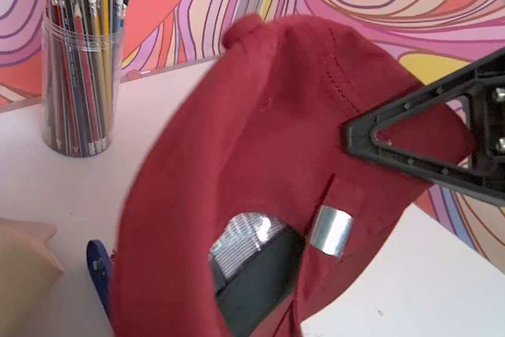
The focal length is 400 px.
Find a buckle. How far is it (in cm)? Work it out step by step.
Location: (331, 231)
Endpoints: (323, 252), (338, 210)
Size in pixels = sqrt((338 - 323)^2 + (252 - 210)^2) = 45 px
Real size ≈ 2.0 cm
Depth = focal length * real size / size in pixels = 400 * 2.0 / 45 = 17.8 cm
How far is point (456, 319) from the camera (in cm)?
44.5
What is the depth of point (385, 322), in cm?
41.7
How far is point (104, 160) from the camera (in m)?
0.494
